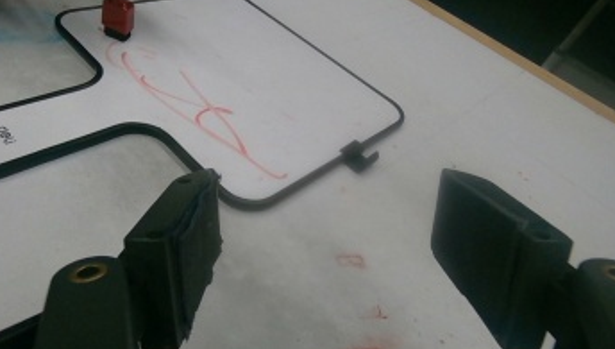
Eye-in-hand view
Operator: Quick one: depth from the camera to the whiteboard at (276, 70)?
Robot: about 279 millimetres
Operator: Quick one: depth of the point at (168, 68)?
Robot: about 247 millimetres
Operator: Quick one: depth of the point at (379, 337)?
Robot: about 163 millimetres
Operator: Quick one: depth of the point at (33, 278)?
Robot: about 140 millimetres
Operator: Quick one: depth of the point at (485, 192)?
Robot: about 85 millimetres
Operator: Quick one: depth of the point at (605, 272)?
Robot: about 65 millimetres
